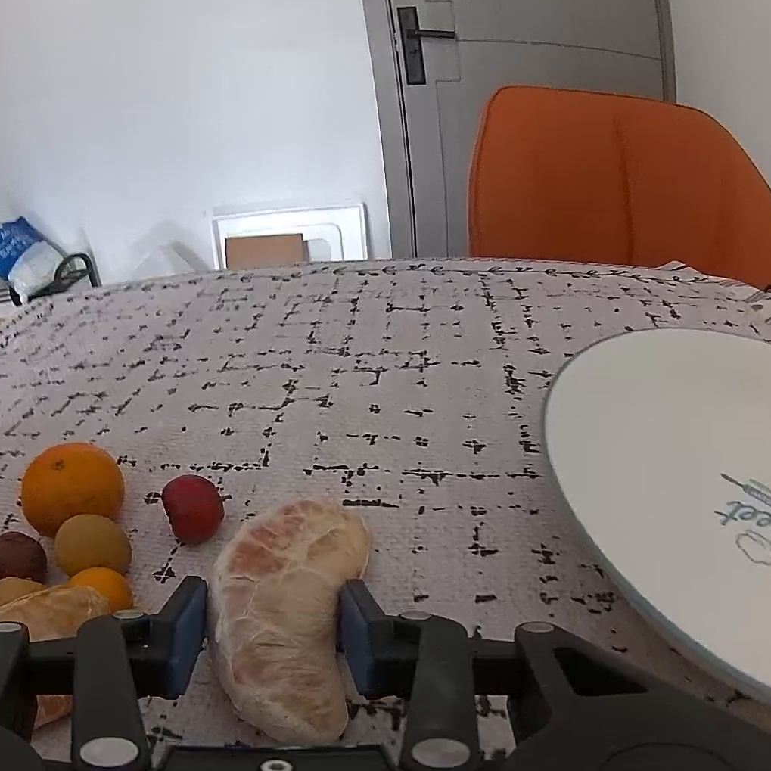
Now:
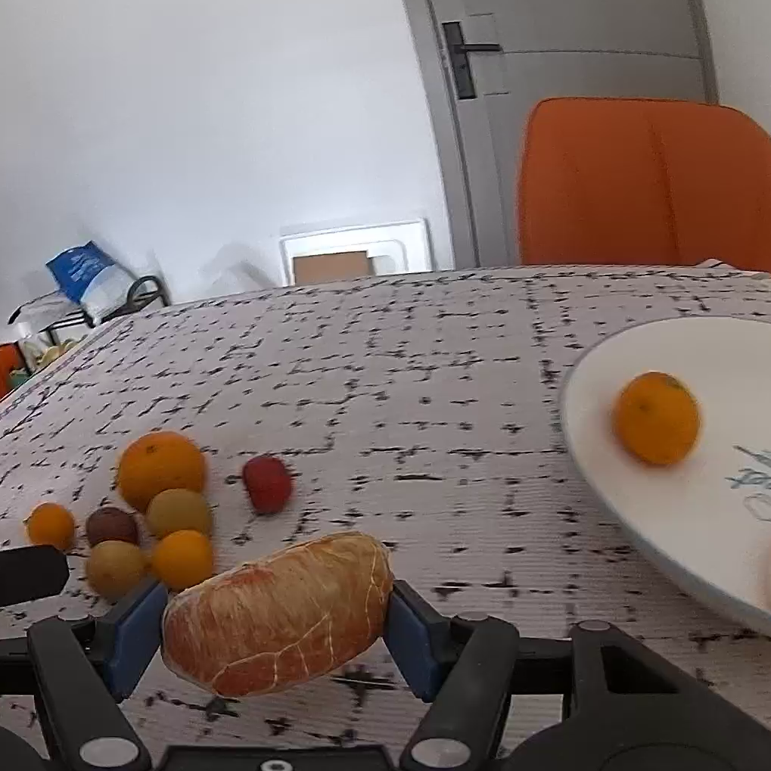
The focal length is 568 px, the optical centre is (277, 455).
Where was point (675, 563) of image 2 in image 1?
[687, 638]
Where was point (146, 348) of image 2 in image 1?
[65, 335]
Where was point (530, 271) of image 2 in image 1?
[484, 264]
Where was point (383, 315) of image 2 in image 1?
[325, 306]
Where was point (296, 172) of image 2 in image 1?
[235, 150]
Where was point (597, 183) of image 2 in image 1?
[554, 175]
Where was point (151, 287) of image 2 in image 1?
[80, 265]
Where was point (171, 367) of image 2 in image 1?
[90, 358]
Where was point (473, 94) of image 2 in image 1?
[423, 80]
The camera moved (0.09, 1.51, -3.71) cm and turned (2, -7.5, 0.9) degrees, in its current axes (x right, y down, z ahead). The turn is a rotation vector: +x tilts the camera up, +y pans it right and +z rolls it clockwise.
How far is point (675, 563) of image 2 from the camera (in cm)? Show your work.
Match in image 1: (687, 638)
Lens distortion: too large to triangulate
Depth by eye ~ 12.3 cm
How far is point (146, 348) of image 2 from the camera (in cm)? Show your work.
Match in image 1: (65, 335)
Lens distortion: too large to triangulate
Depth by eye ~ 47.9 cm
